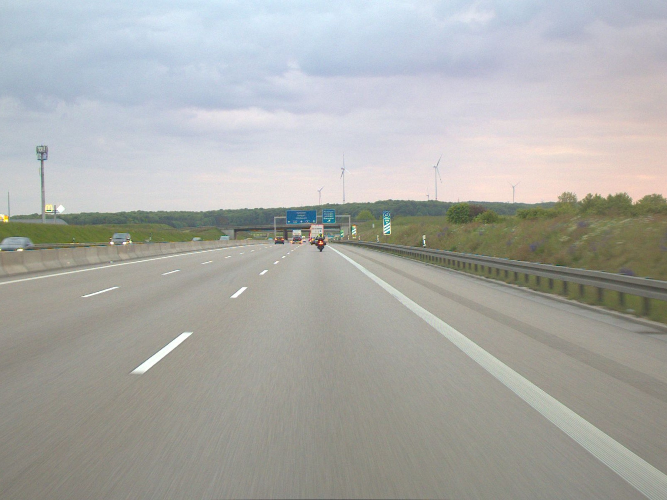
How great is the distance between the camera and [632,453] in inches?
388

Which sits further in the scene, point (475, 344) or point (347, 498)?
point (475, 344)

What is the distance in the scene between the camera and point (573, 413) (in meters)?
12.0

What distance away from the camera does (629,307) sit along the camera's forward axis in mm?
26465

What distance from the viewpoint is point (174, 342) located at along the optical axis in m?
19.4

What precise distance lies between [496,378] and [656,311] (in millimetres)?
10672

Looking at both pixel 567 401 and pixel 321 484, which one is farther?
pixel 567 401

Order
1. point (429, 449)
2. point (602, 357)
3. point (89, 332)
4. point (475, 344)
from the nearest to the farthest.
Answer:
point (429, 449) < point (602, 357) < point (475, 344) < point (89, 332)

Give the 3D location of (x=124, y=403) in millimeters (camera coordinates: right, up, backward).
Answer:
(-1833, -1344, -12526)

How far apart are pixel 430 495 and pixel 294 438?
231 centimetres

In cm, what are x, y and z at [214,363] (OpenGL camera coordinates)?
(-137, -129, -1638)

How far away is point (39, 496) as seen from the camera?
320 inches

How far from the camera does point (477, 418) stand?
38.2ft

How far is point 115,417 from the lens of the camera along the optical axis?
11646 millimetres

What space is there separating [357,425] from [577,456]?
2085mm

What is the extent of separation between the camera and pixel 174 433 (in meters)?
10.7

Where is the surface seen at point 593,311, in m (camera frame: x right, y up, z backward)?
(4.89, -1.15, -26.91)

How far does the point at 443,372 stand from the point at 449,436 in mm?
4760

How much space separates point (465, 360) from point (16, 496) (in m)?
9.20

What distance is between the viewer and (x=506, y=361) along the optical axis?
1676 cm

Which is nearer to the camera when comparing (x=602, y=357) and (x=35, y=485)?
(x=35, y=485)

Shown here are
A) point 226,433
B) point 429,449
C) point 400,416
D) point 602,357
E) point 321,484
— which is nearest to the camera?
point 321,484

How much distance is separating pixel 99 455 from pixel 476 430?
298 cm
